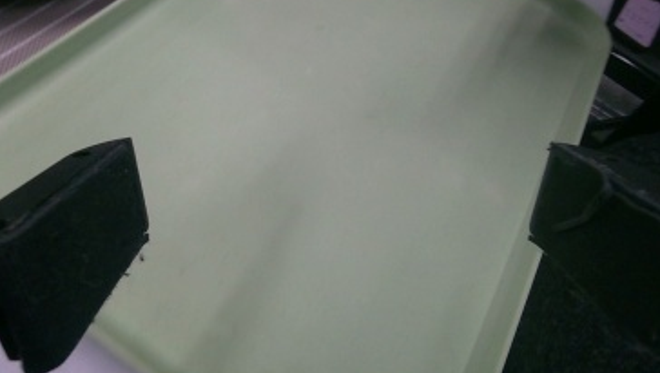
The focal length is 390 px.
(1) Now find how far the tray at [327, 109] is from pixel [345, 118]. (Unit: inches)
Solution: That's roughly 0.5 inches.
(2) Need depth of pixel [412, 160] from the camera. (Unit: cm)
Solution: It's about 22.7 centimeters away.
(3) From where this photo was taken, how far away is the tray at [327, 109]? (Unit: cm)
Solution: About 22.9 centimeters from the camera.
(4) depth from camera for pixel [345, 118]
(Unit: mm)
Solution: 230 millimeters or so.
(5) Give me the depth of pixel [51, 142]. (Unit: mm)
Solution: Estimated at 182 millimeters.
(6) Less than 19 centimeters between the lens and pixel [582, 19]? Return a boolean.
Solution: False
